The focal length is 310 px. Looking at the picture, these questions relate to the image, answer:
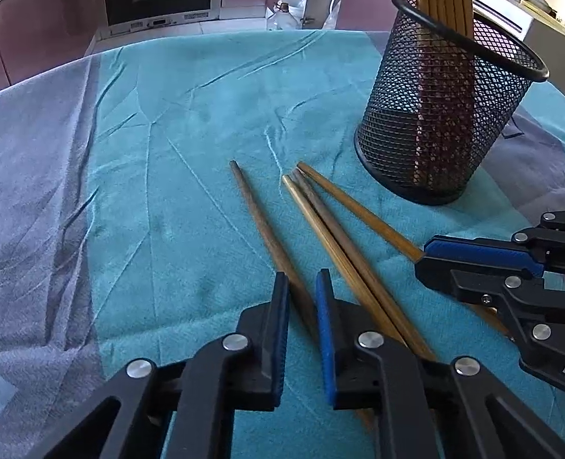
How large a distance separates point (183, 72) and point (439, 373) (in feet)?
0.717

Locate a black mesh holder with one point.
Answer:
(444,117)

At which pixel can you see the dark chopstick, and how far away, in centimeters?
(256, 218), 13.7 centimeters

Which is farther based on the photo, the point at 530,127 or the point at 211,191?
the point at 530,127

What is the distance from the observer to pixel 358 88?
0.671ft

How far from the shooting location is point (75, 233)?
4.76 inches

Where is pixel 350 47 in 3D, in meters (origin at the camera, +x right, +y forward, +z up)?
(0.058, 0.234, 0.157)

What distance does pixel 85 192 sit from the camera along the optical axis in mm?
133

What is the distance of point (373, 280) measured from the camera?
0.124 meters

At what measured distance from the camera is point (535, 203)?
0.535 ft

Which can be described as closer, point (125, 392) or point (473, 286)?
point (125, 392)

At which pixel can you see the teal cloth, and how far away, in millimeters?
(169,177), 144 millimeters

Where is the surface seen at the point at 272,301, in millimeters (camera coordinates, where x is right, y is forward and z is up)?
(-3, 98, -23)

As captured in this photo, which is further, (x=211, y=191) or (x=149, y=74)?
(x=149, y=74)

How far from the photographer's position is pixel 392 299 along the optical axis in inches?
4.71

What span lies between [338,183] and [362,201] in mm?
15

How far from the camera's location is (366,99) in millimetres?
198

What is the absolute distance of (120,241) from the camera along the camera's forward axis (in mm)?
123

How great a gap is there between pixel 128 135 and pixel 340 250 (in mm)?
129

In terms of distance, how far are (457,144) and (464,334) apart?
85 mm
